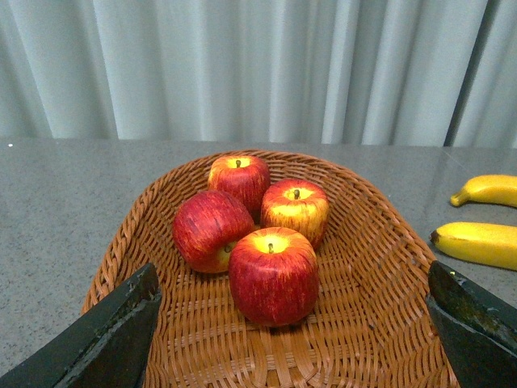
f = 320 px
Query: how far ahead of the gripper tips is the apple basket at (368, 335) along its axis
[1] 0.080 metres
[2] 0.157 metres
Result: [1] 0.080 metres
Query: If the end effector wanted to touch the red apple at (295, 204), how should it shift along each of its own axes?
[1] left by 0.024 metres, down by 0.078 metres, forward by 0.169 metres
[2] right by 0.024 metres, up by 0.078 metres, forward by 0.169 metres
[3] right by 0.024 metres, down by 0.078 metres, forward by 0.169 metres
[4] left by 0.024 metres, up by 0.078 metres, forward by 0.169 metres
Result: [3] right by 0.024 metres, down by 0.078 metres, forward by 0.169 metres
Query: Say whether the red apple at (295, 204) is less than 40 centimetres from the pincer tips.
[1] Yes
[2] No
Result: [1] Yes
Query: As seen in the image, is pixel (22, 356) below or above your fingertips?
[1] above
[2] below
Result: [2] below
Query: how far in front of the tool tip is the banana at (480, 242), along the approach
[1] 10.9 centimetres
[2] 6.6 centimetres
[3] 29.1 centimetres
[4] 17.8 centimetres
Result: [4] 17.8 centimetres
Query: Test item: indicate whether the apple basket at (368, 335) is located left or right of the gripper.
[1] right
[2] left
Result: [1] right
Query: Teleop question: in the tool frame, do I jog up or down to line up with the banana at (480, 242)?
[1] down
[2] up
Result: [1] down
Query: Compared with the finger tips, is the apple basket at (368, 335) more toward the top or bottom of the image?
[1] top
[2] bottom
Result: [2] bottom
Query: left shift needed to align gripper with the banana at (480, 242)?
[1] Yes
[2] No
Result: [2] No
